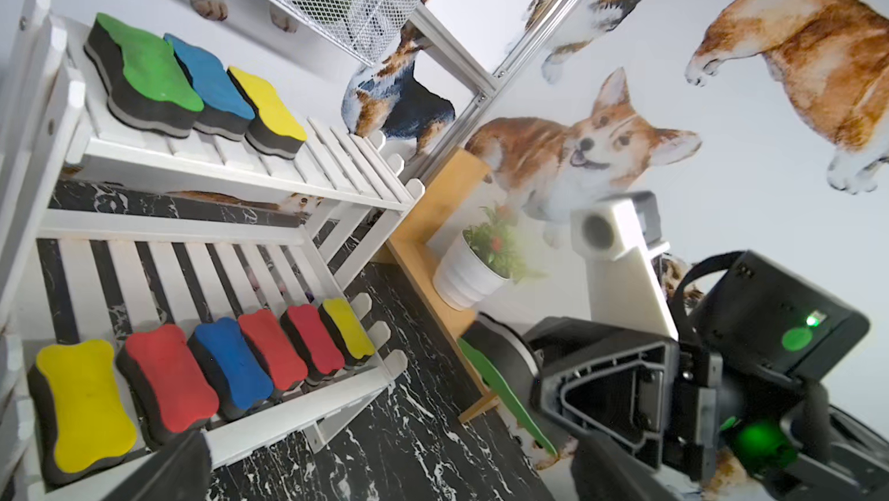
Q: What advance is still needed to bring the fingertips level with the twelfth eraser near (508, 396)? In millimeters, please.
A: 85 mm
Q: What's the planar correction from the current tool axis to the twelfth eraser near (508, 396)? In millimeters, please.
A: right by 61 mm; down by 78 mm
